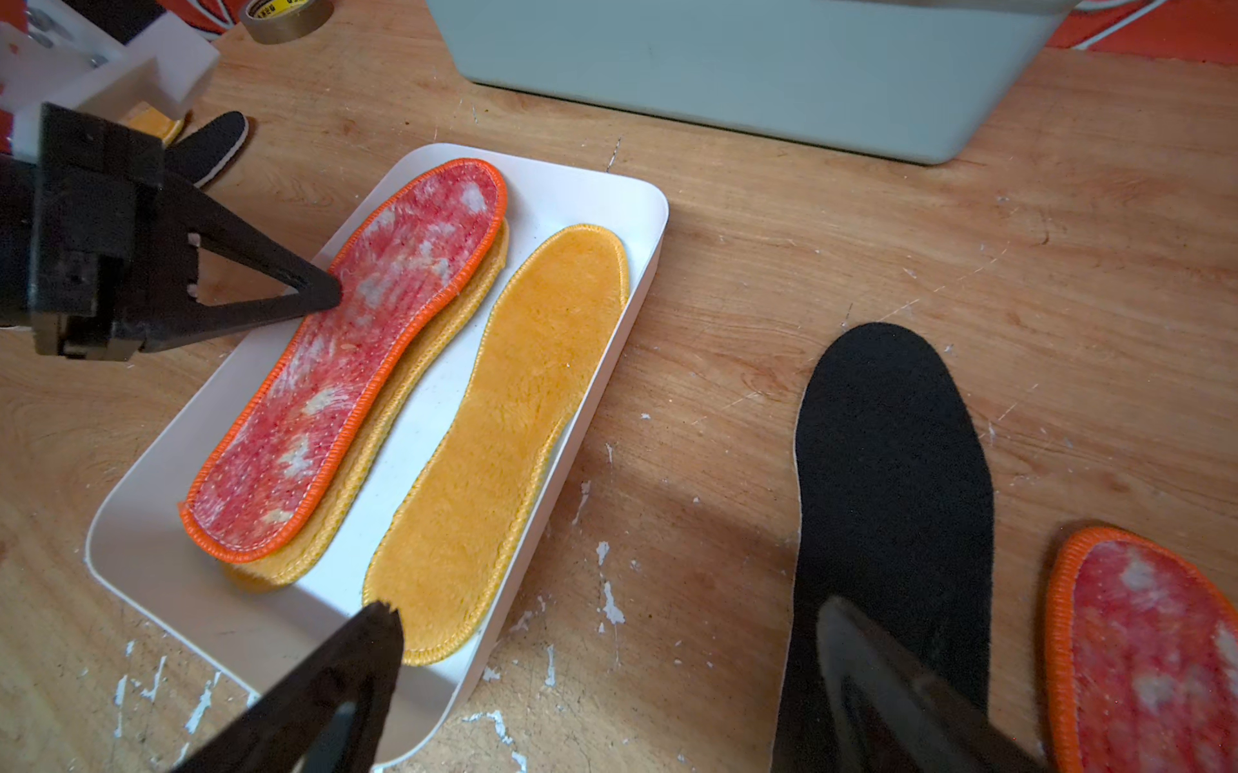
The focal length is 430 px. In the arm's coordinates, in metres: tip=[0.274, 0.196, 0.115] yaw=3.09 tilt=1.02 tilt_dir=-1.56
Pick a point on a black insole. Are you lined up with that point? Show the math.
Black insole: at (896, 487)
Spot straight below the gripper: (633, 642)
Offset right in the image ≈ 0.120 m
Offset up in the image ≈ 0.057 m
Image right, in the arm's axes = (cos(yaw), sin(yaw)) = (cos(3.09), sin(3.09)) = (-0.999, 0.052)
Image up, in the arm's axes = (-sin(yaw), cos(yaw)) = (-0.052, -0.999)
Move = offset right * image right + offset up * image up = 0.120 * (-0.999, 0.052) + 0.057 * (-0.052, -0.999) = (-0.123, -0.051) m
Goal = tip + move = (0.274, 0.196) + (-0.123, -0.051) = (0.151, 0.145) m
Length of the move = sqrt((-0.123)^2 + (-0.051)^2) = 0.133 m
Lined up (within 0.02 m)? 0.133 >= 0.02, so no
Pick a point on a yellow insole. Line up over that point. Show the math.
Yellow insole: at (445, 554)
Spot straight below the gripper: (633, 642)
Offset right in the image ≈ -0.084 m
Offset up in the image ≈ 0.032 m
Image right, in the arm's axes = (cos(yaw), sin(yaw)) = (cos(3.09), sin(3.09)) = (-0.999, 0.052)
Image up, in the arm's axes = (-sin(yaw), cos(yaw)) = (-0.052, -0.999)
Move = offset right * image right + offset up * image up = -0.084 * (-0.999, 0.052) + 0.032 * (-0.052, -0.999) = (0.082, -0.036) m
Goal = tip + move = (0.274, 0.196) + (0.082, -0.036) = (0.356, 0.160) m
Length of the move = sqrt(0.082^2 + (-0.036)^2) = 0.090 m
Lined up to begin with (within 0.02 m)? 0.090 >= 0.02, so no
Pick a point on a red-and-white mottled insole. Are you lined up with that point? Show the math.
Red-and-white mottled insole: at (410, 256)
Spot straight below the gripper: (633, 642)
Offset right in the image ≈ -0.130 m
Offset up in the image ≈ 0.190 m
Image right, in the arm's axes = (cos(yaw), sin(yaw)) = (cos(3.09), sin(3.09)) = (-0.999, 0.052)
Image up, in the arm's axes = (-sin(yaw), cos(yaw)) = (-0.052, -0.999)
Move = offset right * image right + offset up * image up = -0.130 * (-0.999, 0.052) + 0.190 * (-0.052, -0.999) = (0.120, -0.197) m
Goal = tip + move = (0.274, 0.196) + (0.120, -0.197) = (0.394, -0.001) m
Length of the move = sqrt(0.120^2 + (-0.197)^2) = 0.231 m
Lined up (within 0.02 m)? 0.231 >= 0.02, so no
